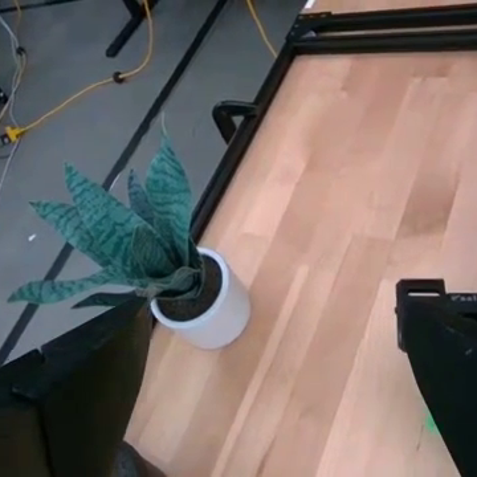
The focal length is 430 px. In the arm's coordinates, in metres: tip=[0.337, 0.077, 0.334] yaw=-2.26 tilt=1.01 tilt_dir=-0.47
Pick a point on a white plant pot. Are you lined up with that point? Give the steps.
White plant pot: pixel (215, 312)
Where the gripper would land if it went straight down: below the image
Gap right in the image: about -0.115 m
Gap up in the image: about 0.151 m
Image right, in the arm's axes = (cos(yaw), sin(yaw)) = (cos(-2.26), sin(-2.26)) = (-0.636, -0.772)
Image up, in the arm's axes = (-sin(yaw), cos(yaw)) = (0.772, -0.636)
Move = gap right * image right + gap up * image up = -0.115 * (-0.636, -0.772) + 0.151 * (0.772, -0.636) = (0.190, -0.007) m
Target = tip + move = (0.337, 0.077) + (0.190, -0.007) = (0.527, 0.070) m
Length of the move = sqrt(0.190^2 + (-0.007)^2) = 0.190 m
Lined up (within 0.02 m)? 0.190 >= 0.02, so no
